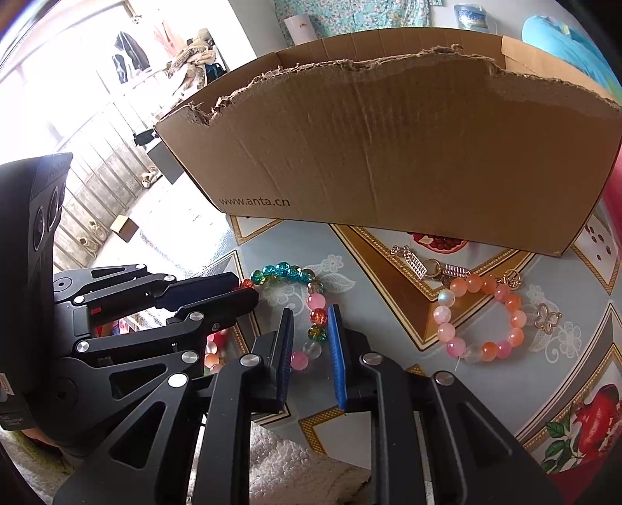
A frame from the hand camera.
What's the straight distance from the cardboard box at pixel 388,155 over to the surface at 308,422? Answer in centimeters.
13.4

How far is the cardboard box at pixel 388,155 from where the picture was taken? Answer in centimeters.
9.9

Am I right that the surface at 501,153 is closer to the camera than the surface at 308,422, or not?
yes

